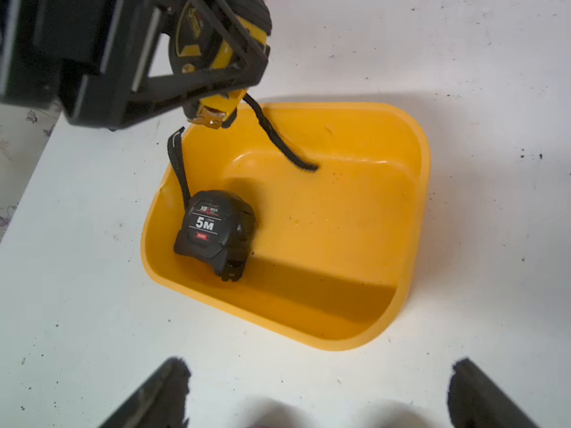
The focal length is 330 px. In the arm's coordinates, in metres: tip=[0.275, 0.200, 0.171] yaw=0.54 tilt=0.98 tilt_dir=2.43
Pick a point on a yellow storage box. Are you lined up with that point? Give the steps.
Yellow storage box: at (347, 227)
Going straight down, the gripper lands at: (411, 366)
Error right in the picture ~ -0.041 m
Error up in the picture ~ 0.100 m
Picture right, in the arm's axes = (cos(yaw), sin(yaw)) = (cos(0.54), sin(0.54)) = (0.858, 0.514)
Picture up, in the arm's axes = (-sin(yaw), cos(yaw)) = (-0.514, 0.858)
Move = error right * picture right + error up * picture up = -0.041 * (0.858, 0.514) + 0.100 * (-0.514, 0.858) = (-0.087, 0.065) m
Target = tip + move = (0.275, 0.200) + (-0.087, 0.065) = (0.188, 0.265) m
Length of the move = sqrt((-0.087)**2 + 0.065**2) = 0.109 m
Lined up (within 0.02 m)? 0.109 >= 0.02, so no
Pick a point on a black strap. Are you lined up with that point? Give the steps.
Black strap: at (280, 142)
Going straight down, the gripper lands at: (411, 366)
Error right in the picture ~ -0.097 m
Error up in the picture ~ 0.179 m
Picture right, in the arm's axes = (cos(yaw), sin(yaw)) = (cos(0.54), sin(0.54)) = (0.858, 0.514)
Picture up, in the arm's axes = (-sin(yaw), cos(yaw)) = (-0.514, 0.858)
Move = error right * picture right + error up * picture up = -0.097 * (0.858, 0.514) + 0.179 * (-0.514, 0.858) = (-0.175, 0.104) m
Target = tip + move = (0.275, 0.200) + (-0.175, 0.104) = (0.100, 0.304) m
Length of the move = sqrt((-0.175)**2 + 0.104**2) = 0.204 m
Lined up (within 0.02 m)? 0.204 >= 0.02, so no
